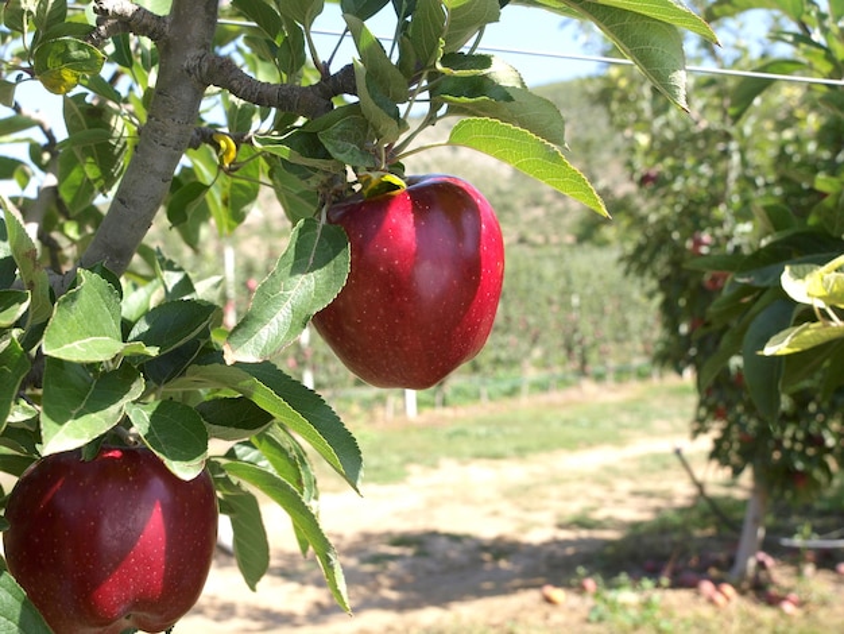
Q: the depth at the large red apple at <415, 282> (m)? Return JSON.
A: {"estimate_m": 0.560}
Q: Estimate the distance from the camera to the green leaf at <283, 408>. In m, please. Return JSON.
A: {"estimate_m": 0.530}
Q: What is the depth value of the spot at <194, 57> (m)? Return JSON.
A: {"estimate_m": 0.555}
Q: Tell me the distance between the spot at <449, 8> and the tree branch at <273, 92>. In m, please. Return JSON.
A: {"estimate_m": 0.078}
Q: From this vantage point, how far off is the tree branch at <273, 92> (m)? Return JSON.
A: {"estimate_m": 0.552}
